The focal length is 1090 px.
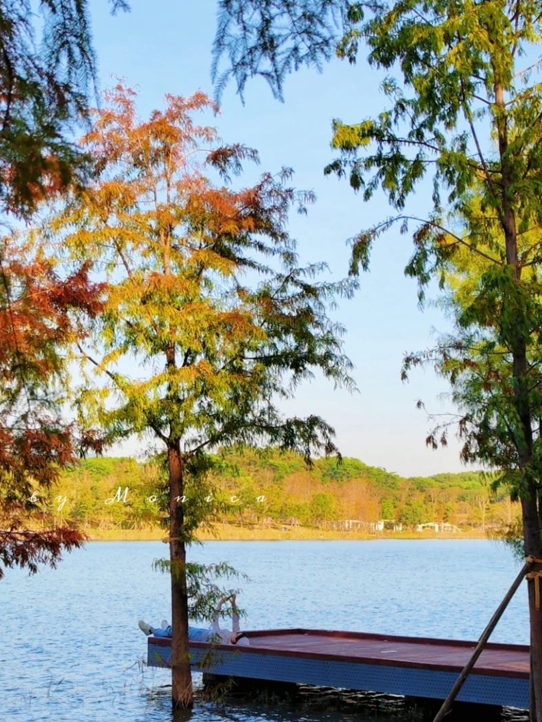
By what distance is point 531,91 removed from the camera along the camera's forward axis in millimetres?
15125

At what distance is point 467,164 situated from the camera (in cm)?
1501

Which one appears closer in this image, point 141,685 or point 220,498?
point 220,498

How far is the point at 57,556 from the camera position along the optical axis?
1542cm

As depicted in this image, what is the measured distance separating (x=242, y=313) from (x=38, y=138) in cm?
1472

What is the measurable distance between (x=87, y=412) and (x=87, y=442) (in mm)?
2020

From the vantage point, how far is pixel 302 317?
783 inches

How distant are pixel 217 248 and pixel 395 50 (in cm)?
594

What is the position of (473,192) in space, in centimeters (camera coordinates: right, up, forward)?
(297, 248, 1624)

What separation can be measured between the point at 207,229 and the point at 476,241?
224 inches

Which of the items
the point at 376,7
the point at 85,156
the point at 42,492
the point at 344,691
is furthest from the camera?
the point at 344,691

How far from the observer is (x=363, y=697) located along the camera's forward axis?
2162 centimetres

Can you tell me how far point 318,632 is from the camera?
2504 cm

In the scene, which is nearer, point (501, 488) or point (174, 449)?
point (501, 488)

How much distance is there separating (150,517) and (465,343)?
6902mm

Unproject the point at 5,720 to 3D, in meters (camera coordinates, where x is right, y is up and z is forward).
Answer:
(-5.09, -6.90, 20.64)

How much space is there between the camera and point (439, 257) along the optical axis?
16633 mm

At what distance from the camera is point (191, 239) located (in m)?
19.9

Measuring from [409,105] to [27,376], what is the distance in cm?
668

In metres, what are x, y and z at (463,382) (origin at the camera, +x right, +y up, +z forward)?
(2.76, -0.32, 15.84)

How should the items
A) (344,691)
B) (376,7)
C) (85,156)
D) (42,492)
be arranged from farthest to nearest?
(344,691) → (42,492) → (376,7) → (85,156)

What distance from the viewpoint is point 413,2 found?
49.2ft

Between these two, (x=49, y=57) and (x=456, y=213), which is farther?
(x=456, y=213)
